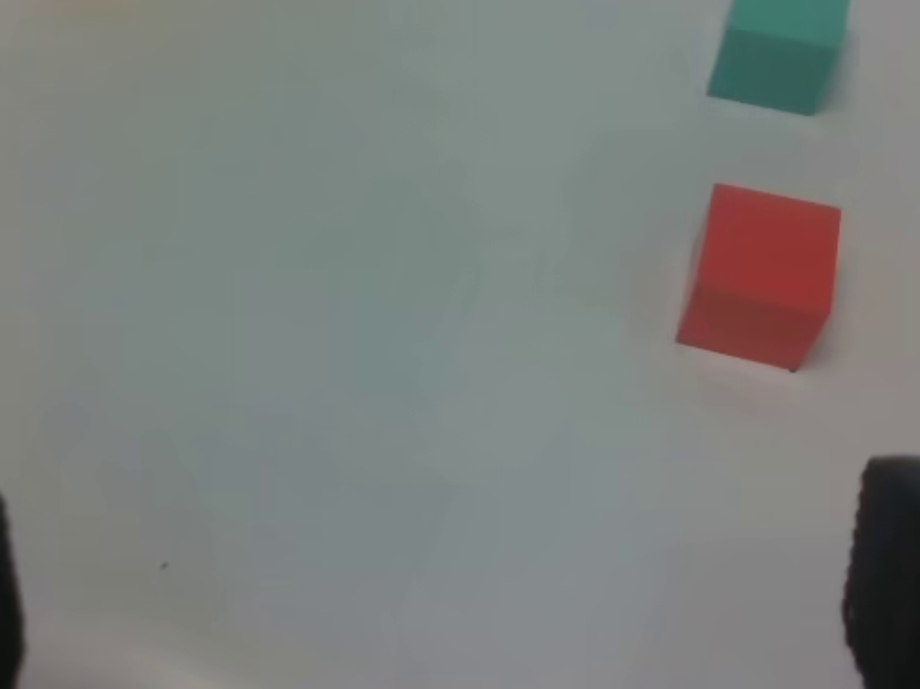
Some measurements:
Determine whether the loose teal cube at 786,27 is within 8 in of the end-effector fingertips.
No.

